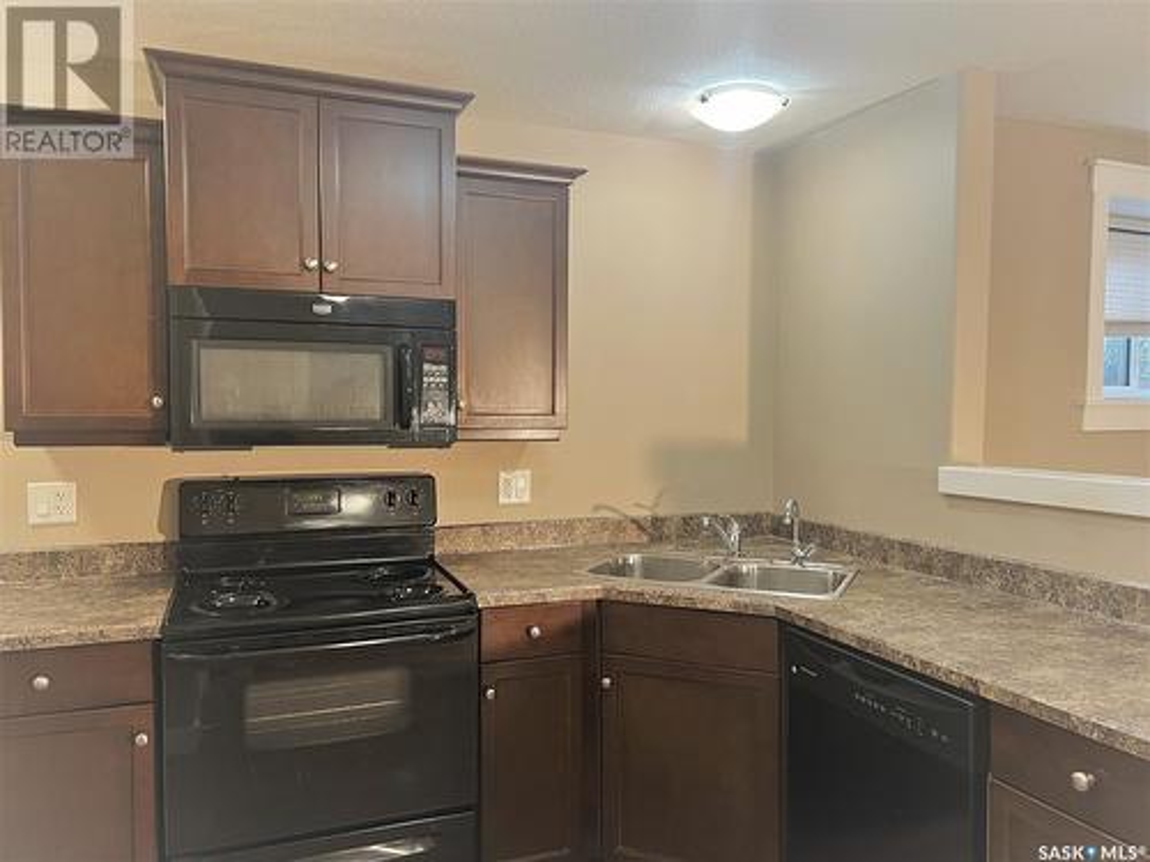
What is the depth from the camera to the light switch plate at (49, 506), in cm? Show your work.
Edge pixels: (27, 503), (76, 503)
True span parallel to the image plane ≈ 13.8 cm
Apparent span = 76 - 27 = 49 px
Focal length ≈ 850 px
Distance = focal length · true span / apparent span = 850 · 13.8 / 49 = 239.4 cm
